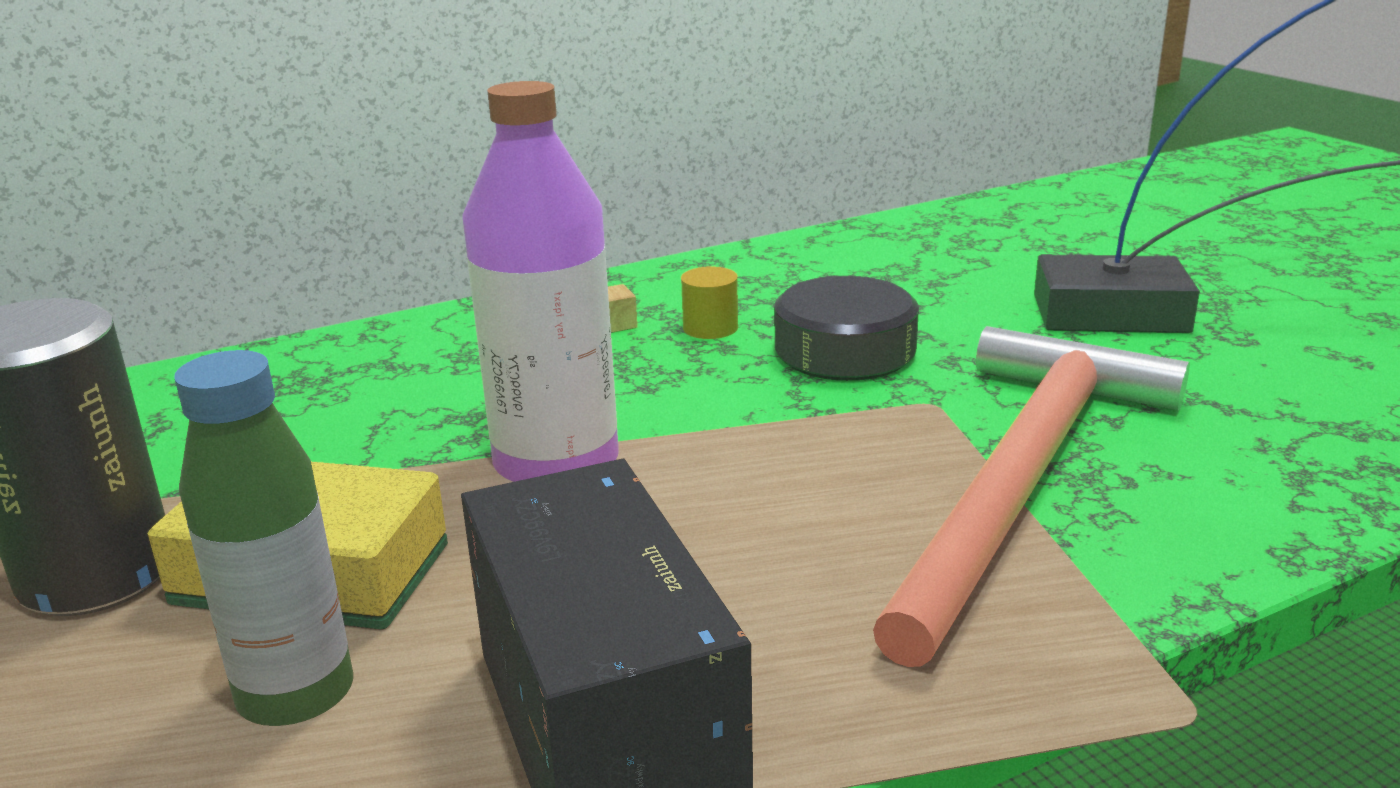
The bottle @ (539, 294) or the cylinder @ (709, 302): which one is farther away from the camera?
A: the bottle
B: the cylinder
B
Report the point-to-point distance between pixel (741, 528) and the bottle @ (539, 294).
A: 61 cm
B: 29 cm
C: 14 cm
D: 126 cm
C
Give an estimate of the distance between the cylinder @ (709, 302) and the can @ (71, 462).
A: 17 cm
B: 37 cm
B
